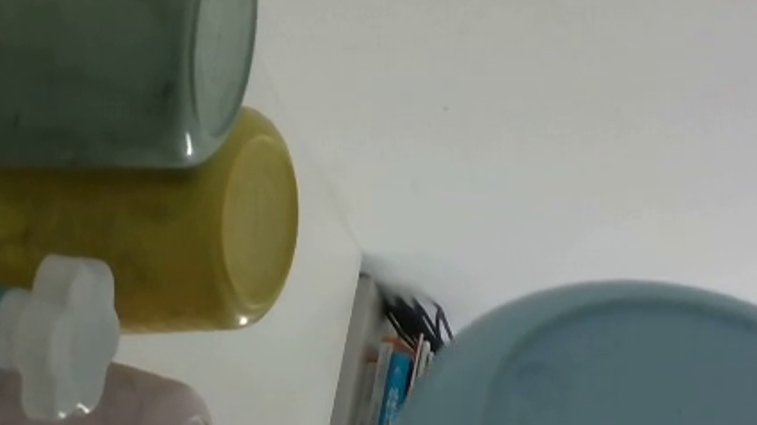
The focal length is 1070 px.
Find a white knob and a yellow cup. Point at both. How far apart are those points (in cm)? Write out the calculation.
White knob: pixel (56, 333), depth ≈ 19.5 cm
Yellow cup: pixel (199, 243), depth ≈ 26.0 cm
Difference across the image ≈ 3.3 cm
Depth difference = 26.0 - 19.5 = 6.5 cm
Distance = √(difference across the image² + depth difference²) = √(3.3² + 6.5²) = 7.3 cm
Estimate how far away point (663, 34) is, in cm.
56.2
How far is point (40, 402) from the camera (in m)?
0.200
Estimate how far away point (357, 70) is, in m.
0.686
